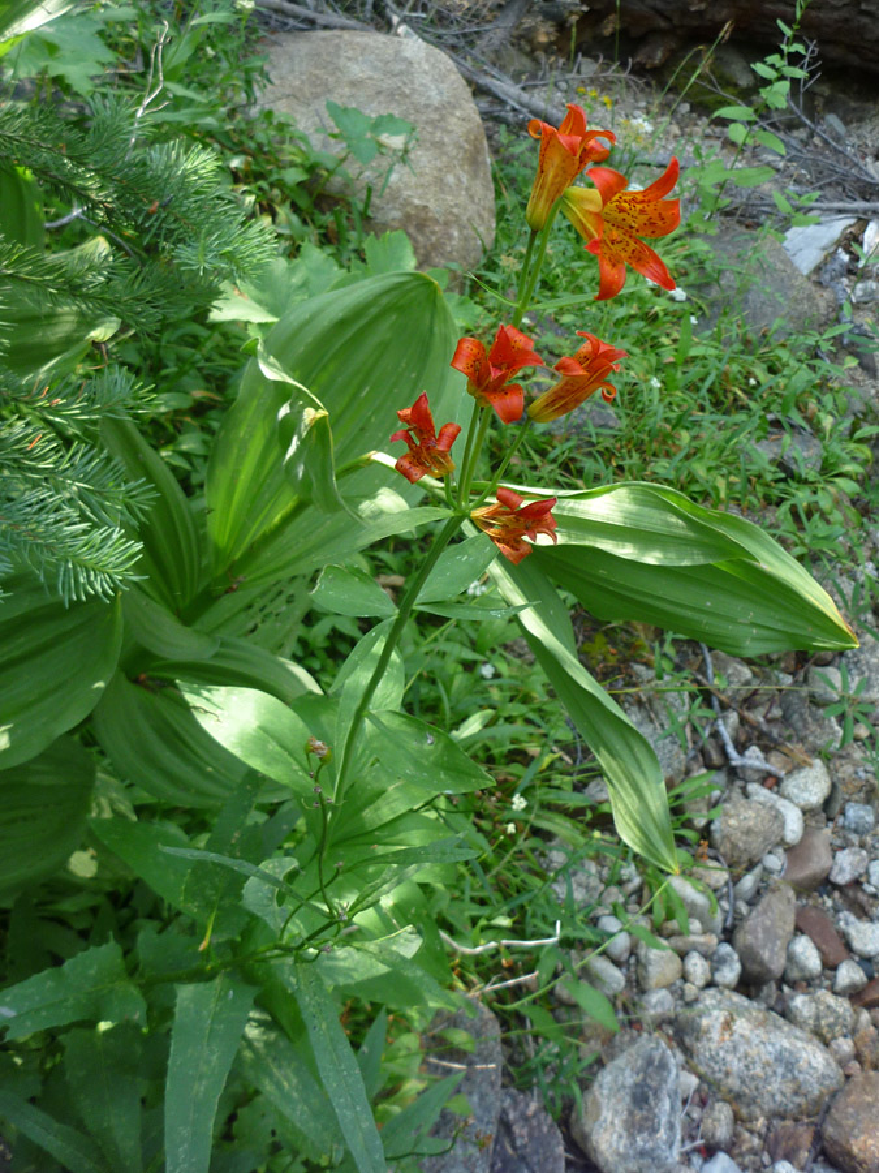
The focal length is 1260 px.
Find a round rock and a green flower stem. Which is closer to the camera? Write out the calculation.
Round rock: pixel (755, 1057), depth: about 86.8 cm
Green flower stem: pixel (390, 649), depth: about 58.0 cm
Compare the depths: 58.0 < 86.8
Closer to the camera: green flower stem
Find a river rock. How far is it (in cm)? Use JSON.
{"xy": [435, 112], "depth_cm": 130.1}
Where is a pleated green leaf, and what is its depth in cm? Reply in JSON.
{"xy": [594, 714], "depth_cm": 72.6}
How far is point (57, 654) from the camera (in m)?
0.72
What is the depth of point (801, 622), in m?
0.75
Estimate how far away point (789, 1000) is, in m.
0.91
